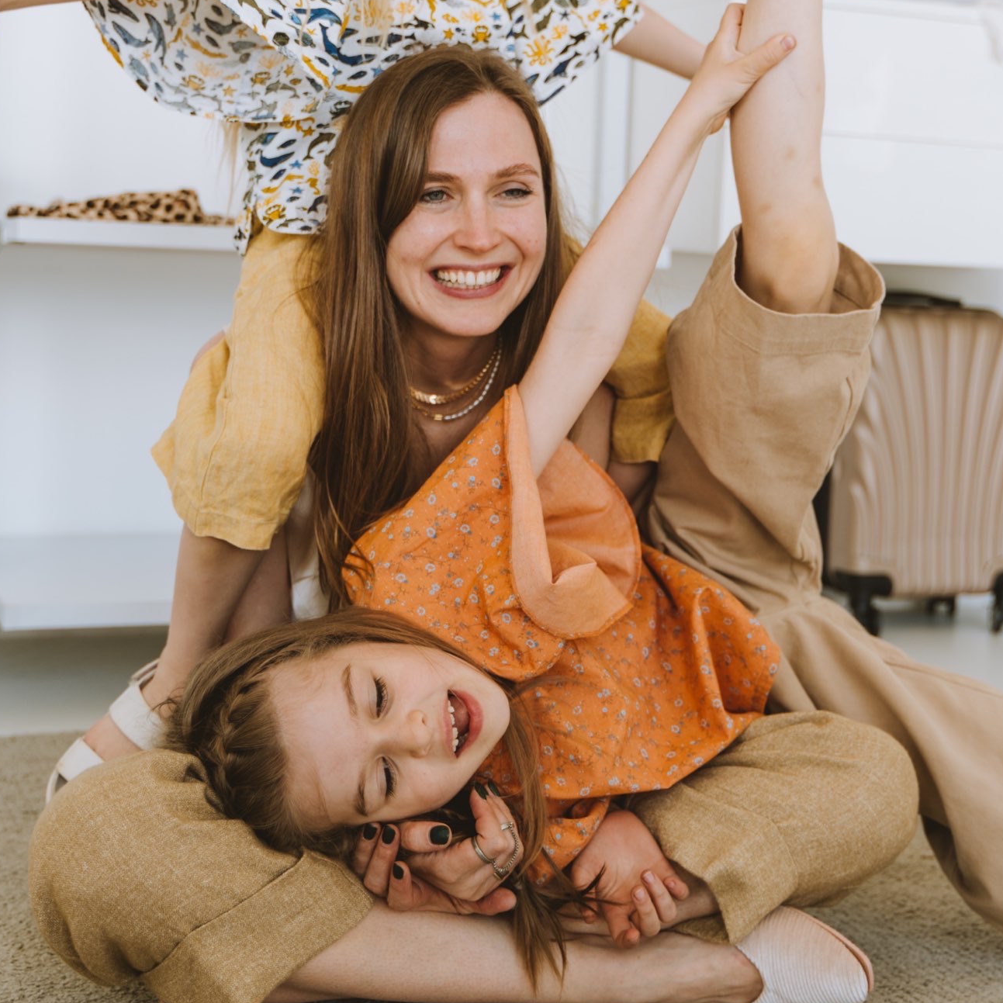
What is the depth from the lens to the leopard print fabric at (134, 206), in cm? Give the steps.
Edges: (6, 210), (231, 217)
Actual size across the view ≈ 27.2 cm
Size in pixels = √((231 − 6)² + (217 − 210)²) = 225 px
Focal length ≈ 1540 px
Distance = focal length × actual size ÷ size in pixels = 1540 × 27.2 ÷ 225 = 186.2 cm
